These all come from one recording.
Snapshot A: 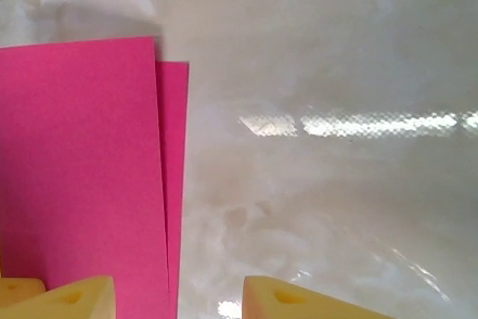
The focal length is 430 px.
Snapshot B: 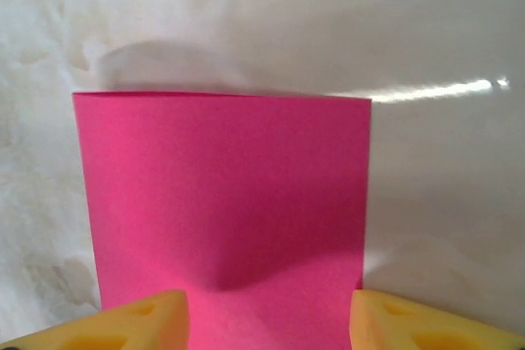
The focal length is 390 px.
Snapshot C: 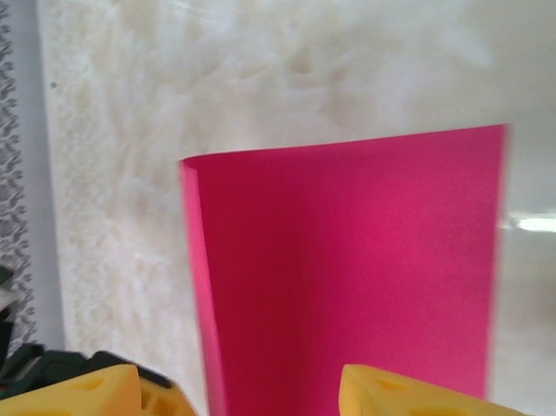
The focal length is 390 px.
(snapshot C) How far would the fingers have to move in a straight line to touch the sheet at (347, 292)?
67 mm

